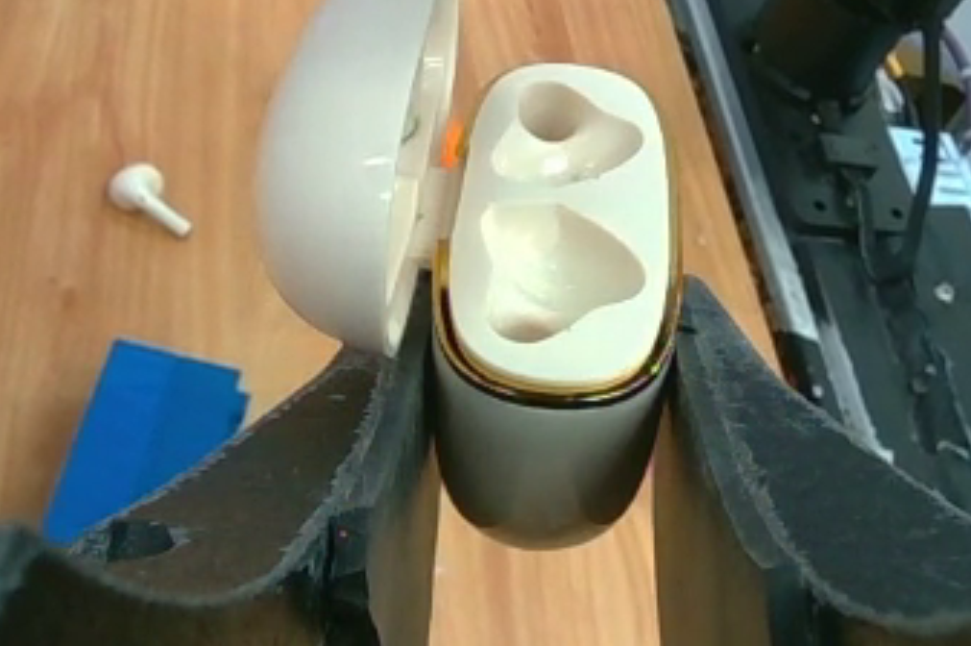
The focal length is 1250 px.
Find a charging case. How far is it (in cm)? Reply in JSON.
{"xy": [522, 211], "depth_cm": 11.9}
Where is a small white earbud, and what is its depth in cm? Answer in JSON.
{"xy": [133, 188], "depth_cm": 42.8}
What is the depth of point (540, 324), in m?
0.111
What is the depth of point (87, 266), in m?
0.415
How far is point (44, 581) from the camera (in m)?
0.033
